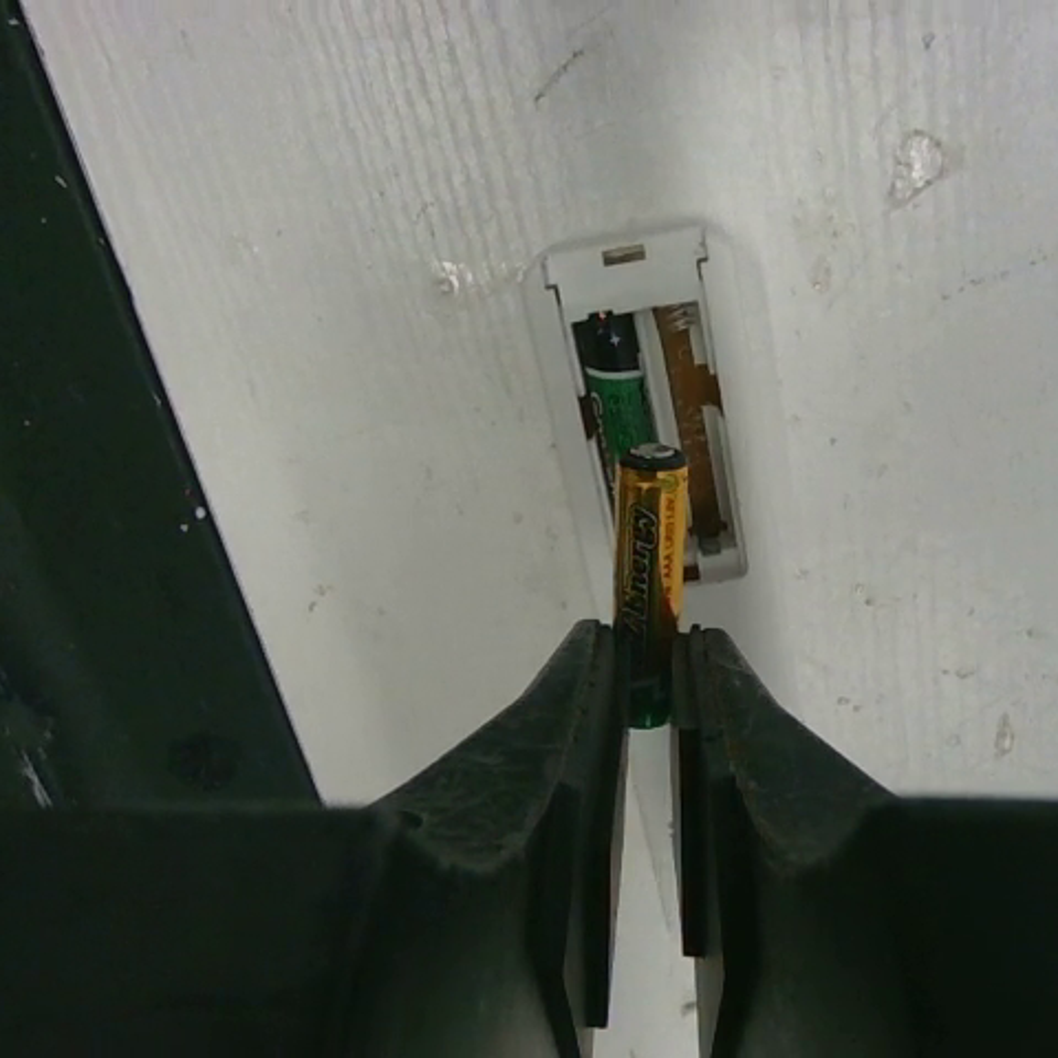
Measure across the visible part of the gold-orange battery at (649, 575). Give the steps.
True size ≈ 4.3 cm
Endpoints: (647, 726), (652, 444)
Size in pixels = √((652 - 647)² + (726 - 444)²) = 282 px
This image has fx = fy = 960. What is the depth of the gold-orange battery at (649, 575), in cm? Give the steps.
Depth = focal length · true size / size in pixels = 960 · 4.3 / 282 = 14.6 cm
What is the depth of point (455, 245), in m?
0.173
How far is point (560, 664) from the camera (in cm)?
12.4
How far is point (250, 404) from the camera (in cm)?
18.5
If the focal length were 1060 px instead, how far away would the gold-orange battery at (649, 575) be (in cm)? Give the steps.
Depth = focal length · true size / size in pixels = 1060 · 4.3 / 282 = 16.2 cm
